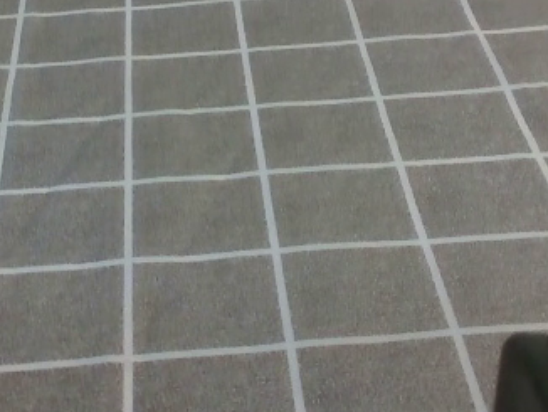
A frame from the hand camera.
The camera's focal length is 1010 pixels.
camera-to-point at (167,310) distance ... 33.3 centimeters
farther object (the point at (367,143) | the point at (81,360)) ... The point at (367,143)
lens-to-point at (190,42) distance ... 44.6 centimeters
